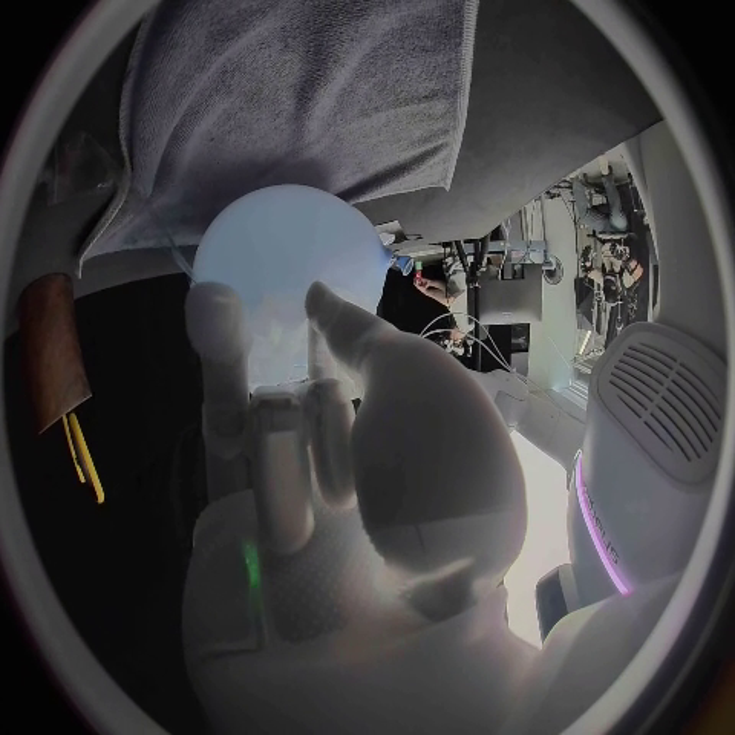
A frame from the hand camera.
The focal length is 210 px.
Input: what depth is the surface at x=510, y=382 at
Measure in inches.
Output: 17.4 inches
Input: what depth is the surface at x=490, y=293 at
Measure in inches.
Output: 48.6 inches
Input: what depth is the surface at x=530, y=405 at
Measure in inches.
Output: 15.8 inches
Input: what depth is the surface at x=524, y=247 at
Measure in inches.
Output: 40.5 inches
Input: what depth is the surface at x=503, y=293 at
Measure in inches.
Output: 47.2 inches
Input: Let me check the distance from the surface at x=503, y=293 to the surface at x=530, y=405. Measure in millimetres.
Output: 1089 millimetres
